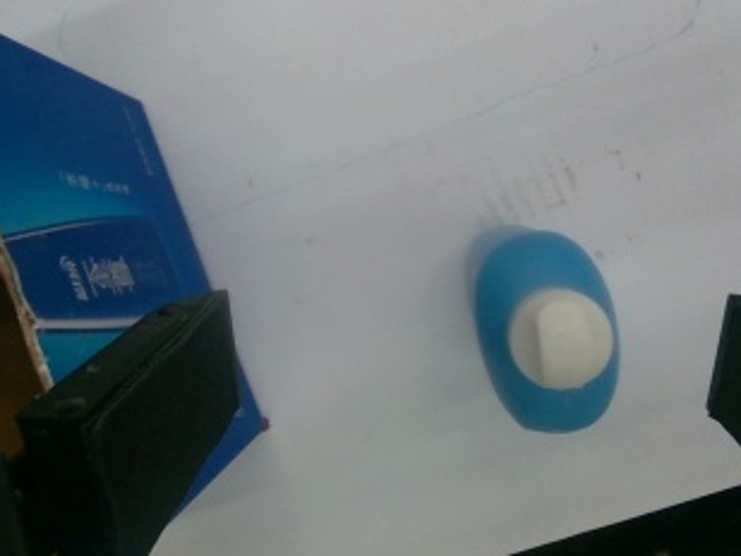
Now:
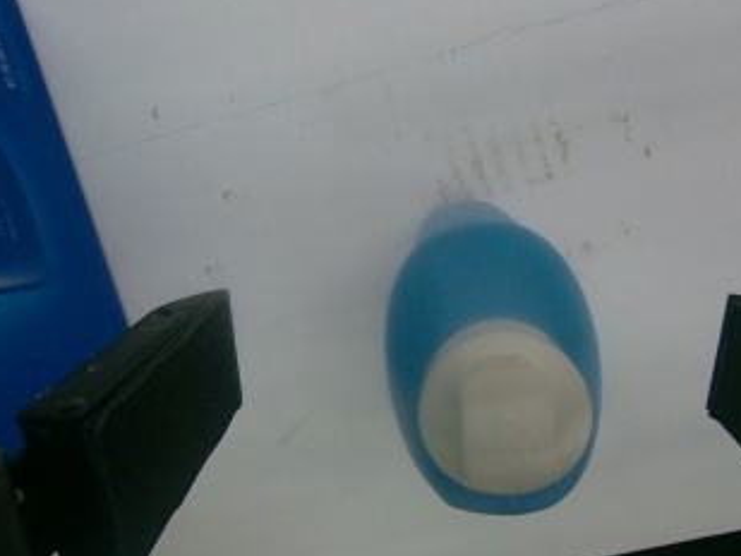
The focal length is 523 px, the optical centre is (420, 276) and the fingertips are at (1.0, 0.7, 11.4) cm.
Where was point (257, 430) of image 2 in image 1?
[346, 431]
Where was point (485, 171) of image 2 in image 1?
[512, 202]
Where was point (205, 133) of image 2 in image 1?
[290, 194]
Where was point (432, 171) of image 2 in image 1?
[471, 206]
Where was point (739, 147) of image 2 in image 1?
[712, 165]
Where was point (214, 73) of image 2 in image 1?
[295, 147]
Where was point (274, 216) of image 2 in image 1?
[351, 253]
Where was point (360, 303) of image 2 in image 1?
[426, 316]
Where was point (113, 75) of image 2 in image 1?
[218, 158]
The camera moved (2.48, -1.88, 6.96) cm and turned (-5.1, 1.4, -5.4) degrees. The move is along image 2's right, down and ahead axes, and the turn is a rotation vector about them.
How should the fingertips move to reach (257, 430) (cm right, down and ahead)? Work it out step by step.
In image 1: (346, 431)
Lens distortion: small
With the camera's turn undone = (346, 431) rotated by (5.1, -1.4, 5.4) degrees = (323, 374)
Shift in x = 323 - 257 = 66 px
Pixels from centre = 323 - 420 = -97 px
Depth = (focal length * move right - pixels from centre * move ahead) / shift = (523 * 2.48 - (-97) * 6.96) / 66 = (1297.04 - (-675.12)) / 66 = 1972.16 / 66 = 29.9 cm
Right of the camera = (x - centre x) * depth / focal length = (257 - 420) * 29.9 / 523 = -9.3 cm
Down from the camera = (y - centre y) * depth / focal length = (430 - 276) * 29.9 / 523 = 8.8 cm
From the fingertips = (right, down, depth) - fingertips = (-9.3, 8.8, 29.9) - (1.0, 0.7, 11.4) = (-10.3, 8.1, 18.5) cm
Would closing now pinch that exact spot? no
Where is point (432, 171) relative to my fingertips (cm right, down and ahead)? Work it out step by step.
In image 1: (471, 206)
Lens distortion: small
With the camera's turn undone = (471, 206) rotated by (5.1, -1.4, 5.4) degrees = (467, 163)
Shift in x = 467 - 432 = 35 px
Pixels from centre = 467 - 420 = 47 px
Depth = (focal length * move right - pixels from centre * move ahead) / shift = (523 * 2.48 - 47 * 6.96) / 35 = (1297.04 - 327.12) / 35 = 969.92 / 35 = 27.7 cm
Right of the camera = (x - centre x) * depth / focal length = (432 - 420) * 27.7 / 523 = 0.6 cm
Down from the camera = (y - centre y) * depth / focal length = (171 - 276) * 27.7 / 523 = -5.6 cm
From the fingertips = (right, down, depth) - fingertips = (0.6, -5.6, 27.7) - (1.0, 0.7, 11.4) = (-0.4, -6.3, 16.3) cm
Would closing now pinch that exact spot? no
